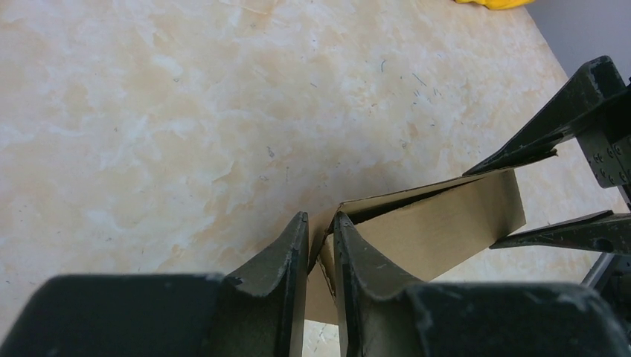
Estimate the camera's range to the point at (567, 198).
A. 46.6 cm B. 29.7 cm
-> A
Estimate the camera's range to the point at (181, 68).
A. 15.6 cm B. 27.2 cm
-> B
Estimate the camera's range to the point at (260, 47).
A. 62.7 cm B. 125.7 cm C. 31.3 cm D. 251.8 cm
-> C
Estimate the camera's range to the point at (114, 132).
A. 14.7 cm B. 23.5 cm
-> B
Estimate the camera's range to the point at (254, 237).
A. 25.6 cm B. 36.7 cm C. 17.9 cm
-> A
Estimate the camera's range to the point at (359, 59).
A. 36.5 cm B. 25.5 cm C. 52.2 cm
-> A
